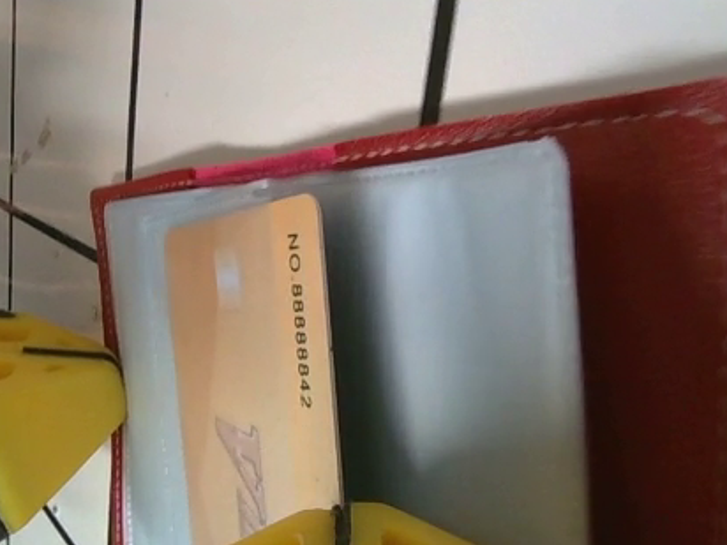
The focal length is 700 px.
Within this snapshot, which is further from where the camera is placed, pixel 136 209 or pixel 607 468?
pixel 136 209

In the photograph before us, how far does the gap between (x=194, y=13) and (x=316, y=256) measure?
8.3 centimetres

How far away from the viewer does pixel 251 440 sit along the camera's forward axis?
0.367 ft

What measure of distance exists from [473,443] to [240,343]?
0.145 feet

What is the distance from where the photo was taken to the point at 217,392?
12.1 cm

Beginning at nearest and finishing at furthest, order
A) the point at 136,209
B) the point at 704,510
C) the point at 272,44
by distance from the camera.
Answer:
the point at 704,510 → the point at 272,44 → the point at 136,209

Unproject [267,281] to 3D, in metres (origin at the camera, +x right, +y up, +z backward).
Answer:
(-0.015, -0.001, -0.104)

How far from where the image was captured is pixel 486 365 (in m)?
0.083

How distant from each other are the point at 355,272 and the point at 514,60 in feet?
0.116

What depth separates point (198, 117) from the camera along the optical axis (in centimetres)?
14.9

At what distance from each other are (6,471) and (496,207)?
12.2cm

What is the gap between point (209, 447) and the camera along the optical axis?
0.126 m

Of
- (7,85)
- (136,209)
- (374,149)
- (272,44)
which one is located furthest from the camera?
(7,85)

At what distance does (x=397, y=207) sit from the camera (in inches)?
3.68

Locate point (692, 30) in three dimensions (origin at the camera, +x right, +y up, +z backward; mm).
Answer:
(34, 25, -75)

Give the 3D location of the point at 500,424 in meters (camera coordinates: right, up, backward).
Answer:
(0.016, -0.018, -0.083)

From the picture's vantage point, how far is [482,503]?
0.085 meters

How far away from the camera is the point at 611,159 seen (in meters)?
0.077

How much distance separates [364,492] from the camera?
101 mm

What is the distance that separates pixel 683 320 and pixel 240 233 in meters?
0.065

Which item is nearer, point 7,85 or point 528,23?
point 528,23
